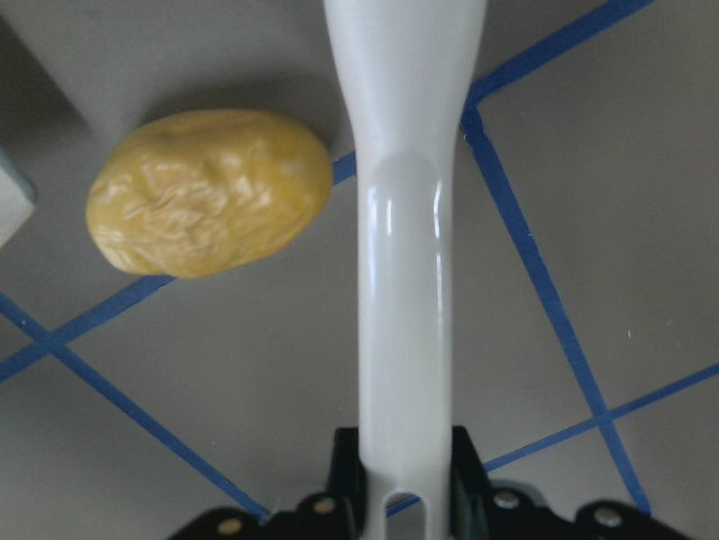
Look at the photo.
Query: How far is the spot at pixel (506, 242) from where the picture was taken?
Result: 27 centimeters.
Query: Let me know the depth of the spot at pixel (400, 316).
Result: 12 centimeters.
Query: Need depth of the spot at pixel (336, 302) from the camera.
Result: 28 centimeters.
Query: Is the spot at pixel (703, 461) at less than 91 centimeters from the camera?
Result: Yes.
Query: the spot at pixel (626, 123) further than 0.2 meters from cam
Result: Yes.
